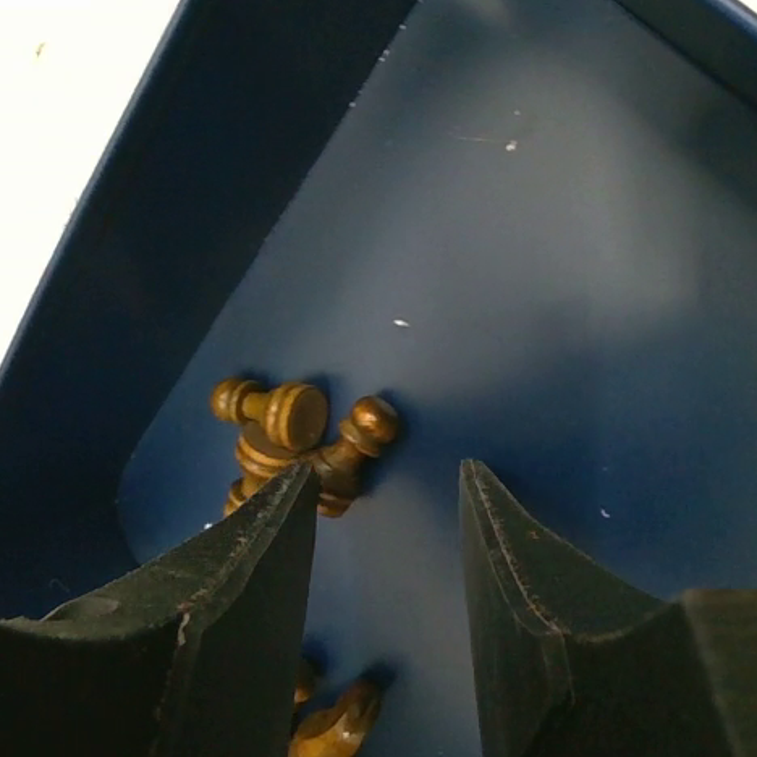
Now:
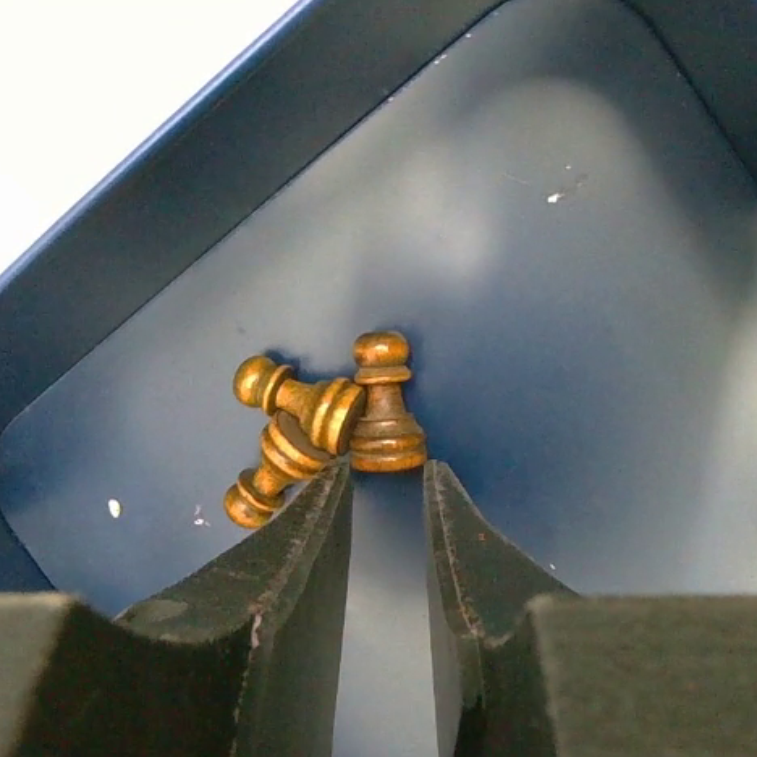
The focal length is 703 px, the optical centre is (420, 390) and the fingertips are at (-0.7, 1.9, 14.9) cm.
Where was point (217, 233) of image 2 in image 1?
[242, 259]
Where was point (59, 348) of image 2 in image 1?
[133, 393]
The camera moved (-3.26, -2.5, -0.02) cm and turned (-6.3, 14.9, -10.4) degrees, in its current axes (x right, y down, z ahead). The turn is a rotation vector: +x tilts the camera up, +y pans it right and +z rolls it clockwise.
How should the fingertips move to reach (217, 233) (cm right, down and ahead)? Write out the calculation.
Match in image 1: (242, 259)
Lens distortion: small
Corrected for the turn = (242, 259) rotated by (6.3, -14.9, 10.4) degrees = (59, 106)
Parallax in x = 59 - 217 = -158 px
Pixels from centre = 59 - 420 = -361 px
Depth = (focal length * move right - pixels from centre * move ahead) / parallax = (703 * (-3.26) - (-361) * (-0.02)) / (-158) = (-2291.78 - 7.22) / (-158) = -2299 / (-158) = 14.6 cm
Right of the camera = (x - centre x) * depth / focal length = (217 - 420) * 14.6 / 703 = -4.2 cm
Down from the camera = (y - centre y) * depth / focal length = (233 - 390) * 14.6 / 703 = -3.3 cm
From the fingertips = (right, down, depth) - fingertips = (-4.2, -3.3, 14.6) - (-0.7, 1.9, 14.9) = (-3.5, -5.2, -0.3) cm
Would the fingertips close on that exact spot? no
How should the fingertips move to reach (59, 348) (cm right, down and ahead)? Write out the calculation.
Match in image 1: (133, 393)
Lens distortion: small
Corrected for the turn = (133, 393) rotated by (6.3, -14.9, 10.4) degrees = (-103, 230)
Parallax in x = -103 - 59 = -162 px
Pixels from centre = -103 - 420 = -523 px
Depth = (focal length * move right - pixels from centre * move ahead) / parallax = (703 * (-3.26) - (-523) * (-0.02)) / (-162) = (-2291.78 - 10.46) / (-162) = -2302.24 / (-162) = 14.2 cm
Right of the camera = (x - centre x) * depth / focal length = (59 - 420) * 14.2 / 703 = -7.3 cm
Down from the camera = (y - centre y) * depth / focal length = (348 - 390) * 14.2 / 703 = -0.8 cm
From the fingertips = (right, down, depth) - fingertips = (-7.3, -0.8, 14.2) - (-0.7, 1.9, 14.9) = (-6.6, -2.7, -0.7) cm
Would the fingertips close on that exact spot? no
